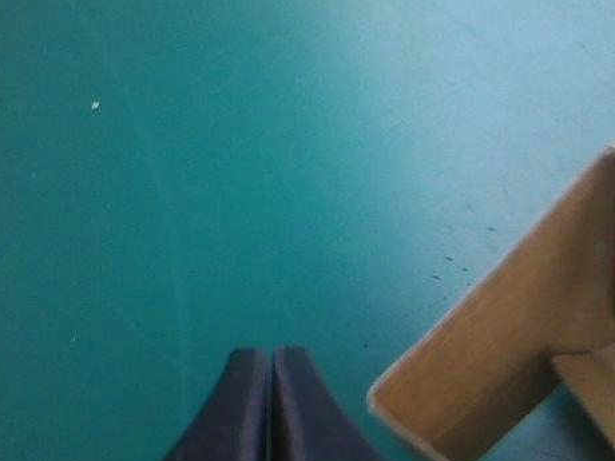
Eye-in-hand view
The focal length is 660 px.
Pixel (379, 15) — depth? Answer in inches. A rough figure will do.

17 inches

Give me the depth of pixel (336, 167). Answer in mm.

425 millimetres

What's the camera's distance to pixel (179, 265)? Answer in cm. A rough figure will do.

44 centimetres

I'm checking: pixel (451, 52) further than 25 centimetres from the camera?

Yes

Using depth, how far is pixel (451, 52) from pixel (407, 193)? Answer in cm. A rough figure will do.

9 centimetres

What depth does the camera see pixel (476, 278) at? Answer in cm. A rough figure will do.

39 centimetres

